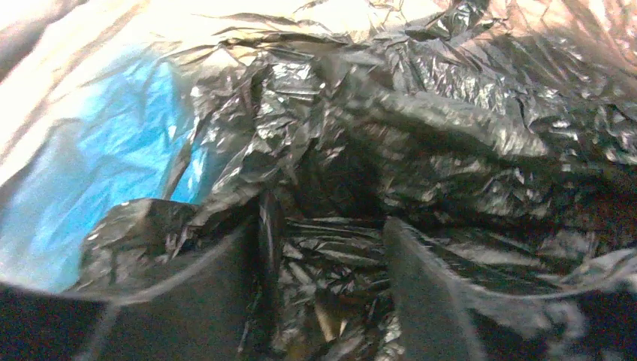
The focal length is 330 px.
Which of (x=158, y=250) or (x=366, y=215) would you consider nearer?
(x=158, y=250)

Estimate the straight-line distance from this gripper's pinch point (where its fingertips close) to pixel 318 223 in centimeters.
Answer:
1.1

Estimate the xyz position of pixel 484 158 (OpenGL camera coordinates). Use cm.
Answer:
(6.0, 1.0, -11.9)

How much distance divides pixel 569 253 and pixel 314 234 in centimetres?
9.9

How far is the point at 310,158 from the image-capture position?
0.414ft

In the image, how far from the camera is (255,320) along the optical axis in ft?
0.41

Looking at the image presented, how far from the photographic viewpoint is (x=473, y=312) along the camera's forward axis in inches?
2.93

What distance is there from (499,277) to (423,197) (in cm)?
5.0

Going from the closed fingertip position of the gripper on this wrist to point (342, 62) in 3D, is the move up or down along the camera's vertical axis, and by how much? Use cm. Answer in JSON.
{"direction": "up", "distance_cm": 6.6}

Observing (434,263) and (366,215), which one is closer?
(434,263)

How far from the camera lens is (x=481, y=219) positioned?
0.420 feet

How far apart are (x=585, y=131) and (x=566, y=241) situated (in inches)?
1.67

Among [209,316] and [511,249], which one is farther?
[511,249]

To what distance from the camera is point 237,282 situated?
4.66 inches

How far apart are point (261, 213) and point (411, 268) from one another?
0.06 m

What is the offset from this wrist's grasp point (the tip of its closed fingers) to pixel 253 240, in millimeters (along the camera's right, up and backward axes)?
(-25, -3, 26)

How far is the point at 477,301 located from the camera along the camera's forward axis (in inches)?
2.86

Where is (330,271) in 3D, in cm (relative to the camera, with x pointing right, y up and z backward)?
(0.3, -3.5, -13.2)

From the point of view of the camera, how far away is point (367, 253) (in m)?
0.13

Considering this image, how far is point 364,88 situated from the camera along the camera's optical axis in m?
0.12

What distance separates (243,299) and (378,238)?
59 mm

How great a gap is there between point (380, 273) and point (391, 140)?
0.177 ft

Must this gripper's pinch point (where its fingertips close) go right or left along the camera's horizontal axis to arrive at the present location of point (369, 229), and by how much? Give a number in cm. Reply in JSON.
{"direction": "right", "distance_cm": 2.1}

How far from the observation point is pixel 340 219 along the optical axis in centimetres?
13.9

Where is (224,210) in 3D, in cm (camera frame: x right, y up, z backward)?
(-3.5, -0.9, -11.7)
